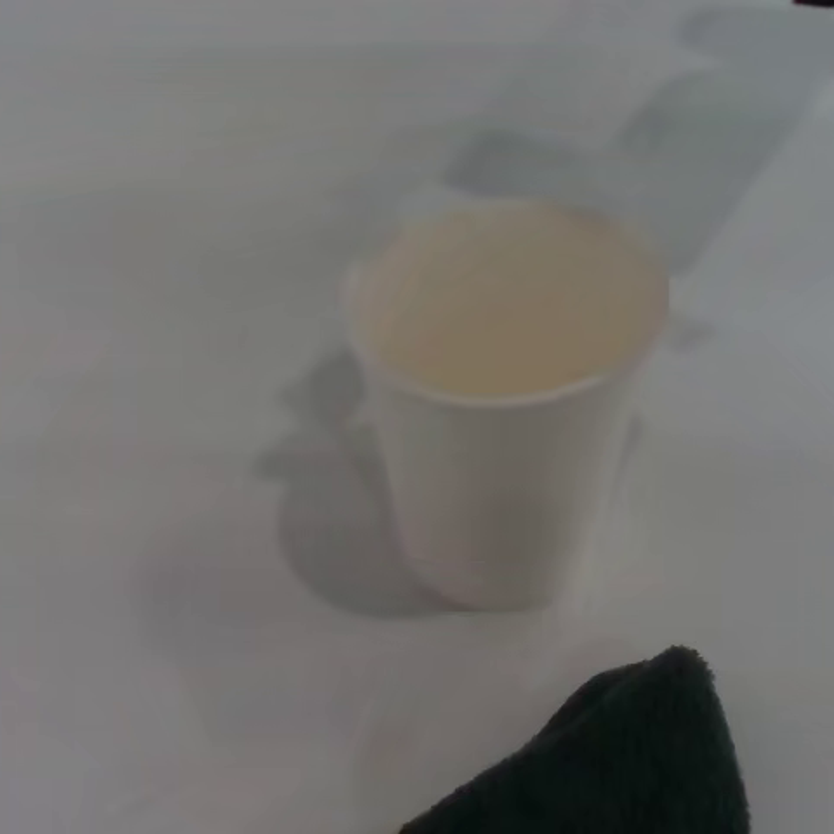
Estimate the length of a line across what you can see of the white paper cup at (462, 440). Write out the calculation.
Actual size ≈ 9.8 cm
Opposite edges: (420, 576), (537, 203)
Apparent size = √((537 - 420)² + (576 - 203)²) = 391 px
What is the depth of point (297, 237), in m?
0.391
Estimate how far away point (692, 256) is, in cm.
38.0
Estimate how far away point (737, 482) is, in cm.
30.0
